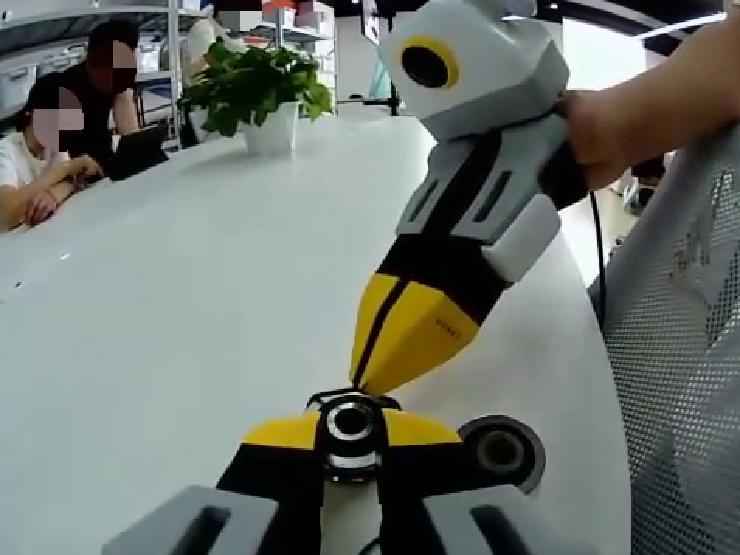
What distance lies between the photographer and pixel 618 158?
0.444 feet

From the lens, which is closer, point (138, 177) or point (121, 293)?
point (121, 293)

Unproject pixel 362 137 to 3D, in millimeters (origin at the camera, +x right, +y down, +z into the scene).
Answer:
(-22, -425, 930)

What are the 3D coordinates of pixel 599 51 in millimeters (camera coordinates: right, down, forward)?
(3892, -3694, 3449)

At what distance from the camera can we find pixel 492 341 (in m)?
0.19

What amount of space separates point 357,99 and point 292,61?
1.40m

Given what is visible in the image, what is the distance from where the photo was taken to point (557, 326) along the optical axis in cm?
19.6

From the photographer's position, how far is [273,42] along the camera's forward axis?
293.2 centimetres

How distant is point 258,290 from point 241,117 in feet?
2.01

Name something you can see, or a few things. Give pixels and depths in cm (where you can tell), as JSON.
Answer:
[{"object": "small metal wheel", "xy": [351, 430], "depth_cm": 12.4}, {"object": "black rubber ring", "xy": [320, 396]}]

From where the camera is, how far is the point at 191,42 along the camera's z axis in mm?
982

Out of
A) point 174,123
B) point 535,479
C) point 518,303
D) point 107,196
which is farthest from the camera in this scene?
point 174,123

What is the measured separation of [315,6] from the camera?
11.573 feet

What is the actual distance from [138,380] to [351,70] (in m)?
5.81

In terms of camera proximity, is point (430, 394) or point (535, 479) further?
point (430, 394)

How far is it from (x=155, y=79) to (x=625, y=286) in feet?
9.05

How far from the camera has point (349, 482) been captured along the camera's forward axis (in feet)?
0.38

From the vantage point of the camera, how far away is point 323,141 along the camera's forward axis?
0.88 metres
